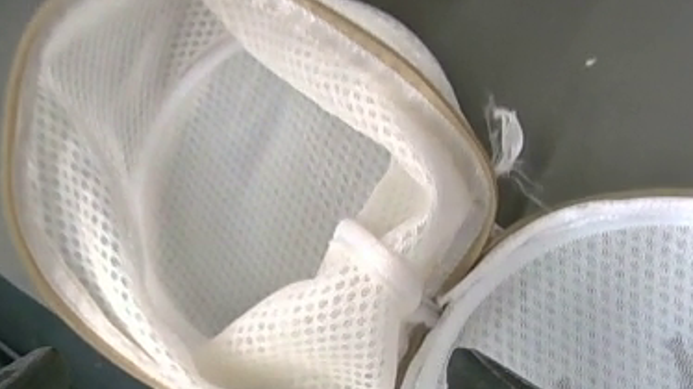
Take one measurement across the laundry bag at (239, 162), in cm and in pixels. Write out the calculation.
True size ~ 13.6 cm
Edge pixels: (121, 365), (331, 7)
Size in pixels = sqrt((331 - 121)**2 + (365 - 7)**2) = 415 px
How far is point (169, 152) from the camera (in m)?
0.284
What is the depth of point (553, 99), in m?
0.265
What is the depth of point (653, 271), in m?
0.235
